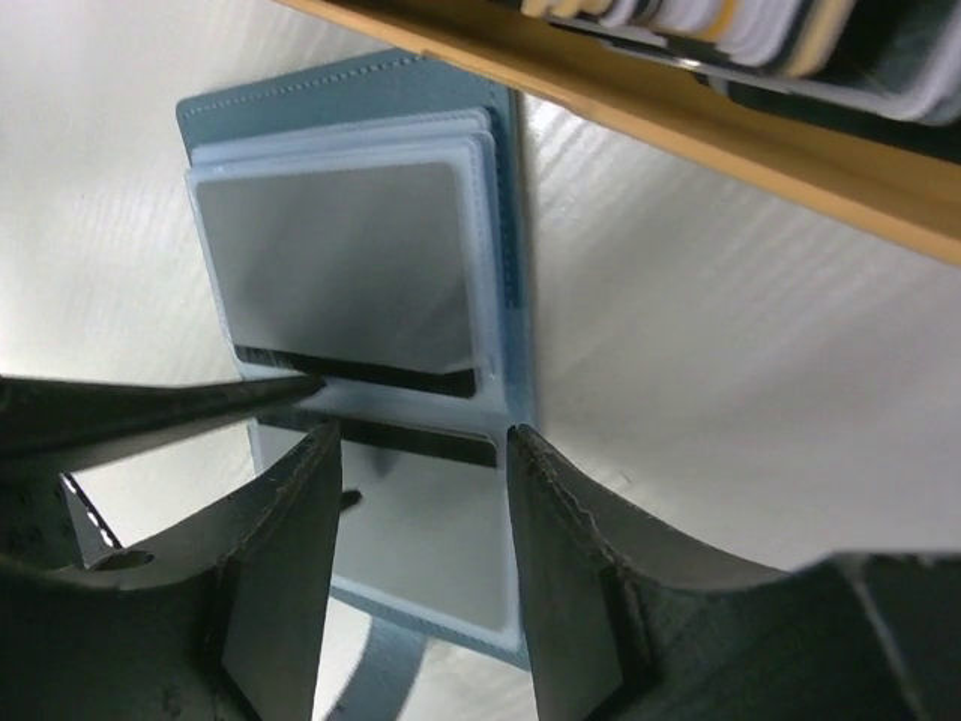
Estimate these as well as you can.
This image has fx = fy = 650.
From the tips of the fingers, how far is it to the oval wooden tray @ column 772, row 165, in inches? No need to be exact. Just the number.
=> 4
